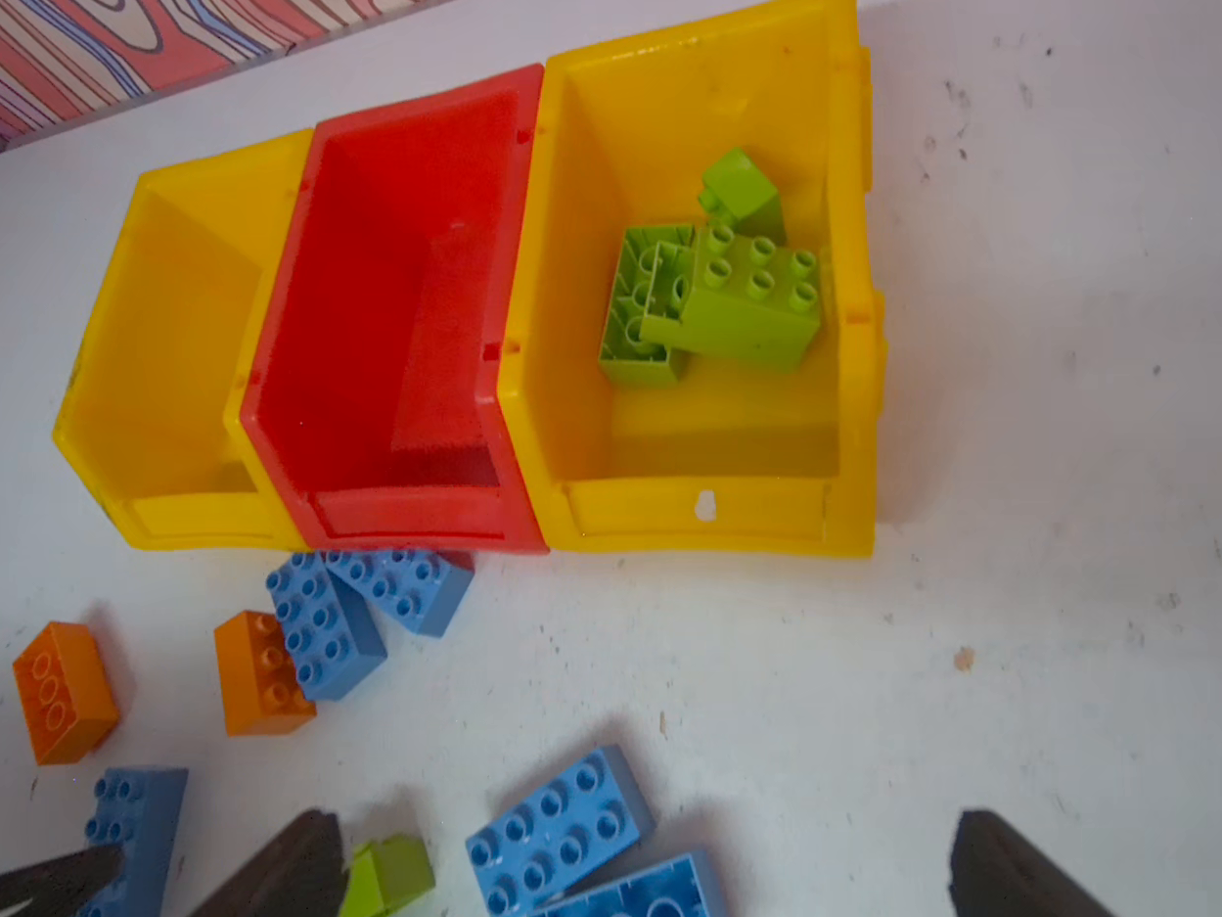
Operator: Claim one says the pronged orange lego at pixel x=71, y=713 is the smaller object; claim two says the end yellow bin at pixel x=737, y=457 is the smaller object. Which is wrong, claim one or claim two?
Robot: claim two
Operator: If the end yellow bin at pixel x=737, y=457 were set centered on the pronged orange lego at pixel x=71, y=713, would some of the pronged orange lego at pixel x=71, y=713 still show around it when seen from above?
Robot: no
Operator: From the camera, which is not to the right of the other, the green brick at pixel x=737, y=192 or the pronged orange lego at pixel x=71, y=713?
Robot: the pronged orange lego
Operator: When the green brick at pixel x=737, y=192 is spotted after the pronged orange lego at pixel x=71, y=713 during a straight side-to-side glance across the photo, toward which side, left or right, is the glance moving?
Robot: right
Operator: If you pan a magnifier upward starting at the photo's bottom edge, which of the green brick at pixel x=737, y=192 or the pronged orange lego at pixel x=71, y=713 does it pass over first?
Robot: the pronged orange lego
